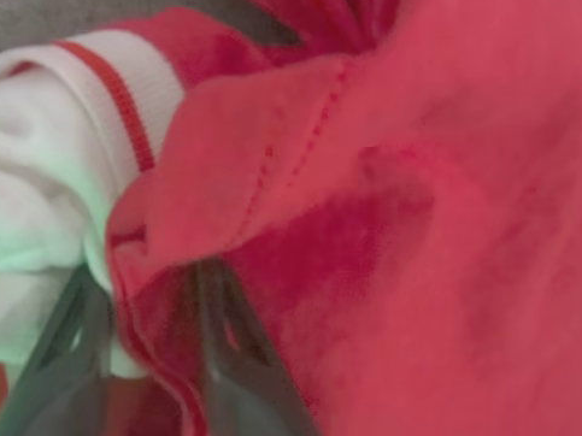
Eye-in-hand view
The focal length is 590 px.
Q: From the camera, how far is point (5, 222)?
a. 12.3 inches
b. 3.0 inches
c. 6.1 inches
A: b. 3.0 inches
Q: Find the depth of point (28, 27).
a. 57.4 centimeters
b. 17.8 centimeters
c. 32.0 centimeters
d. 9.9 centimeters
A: d. 9.9 centimeters
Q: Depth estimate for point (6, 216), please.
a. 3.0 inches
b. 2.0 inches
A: a. 3.0 inches
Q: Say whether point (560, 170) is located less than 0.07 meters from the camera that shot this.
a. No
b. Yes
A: a. No
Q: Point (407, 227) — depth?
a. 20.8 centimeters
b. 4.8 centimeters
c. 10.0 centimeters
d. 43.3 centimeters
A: c. 10.0 centimeters
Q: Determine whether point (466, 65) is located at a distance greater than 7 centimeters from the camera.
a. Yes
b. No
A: a. Yes
